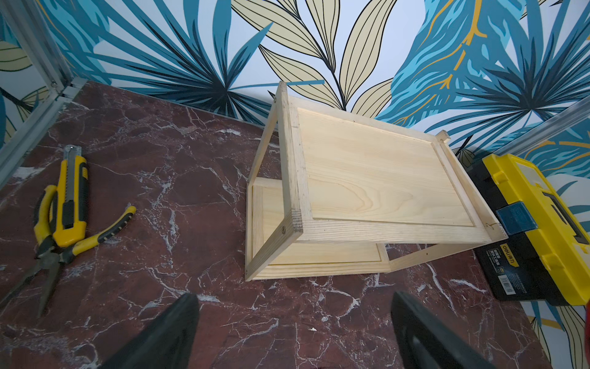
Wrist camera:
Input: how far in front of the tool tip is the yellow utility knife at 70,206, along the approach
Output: 0.185 m.
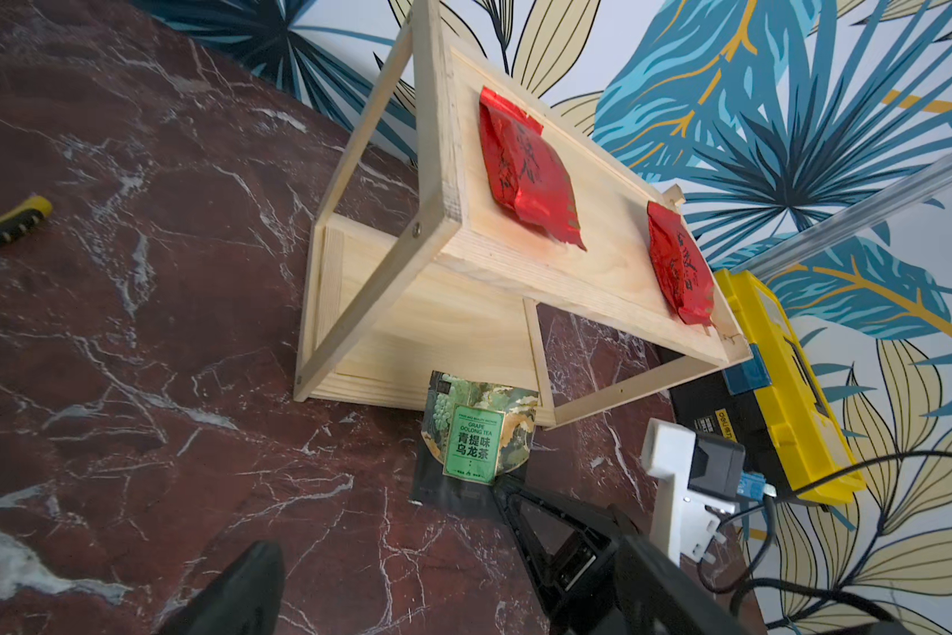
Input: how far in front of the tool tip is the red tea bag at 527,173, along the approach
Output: 0.161 m.
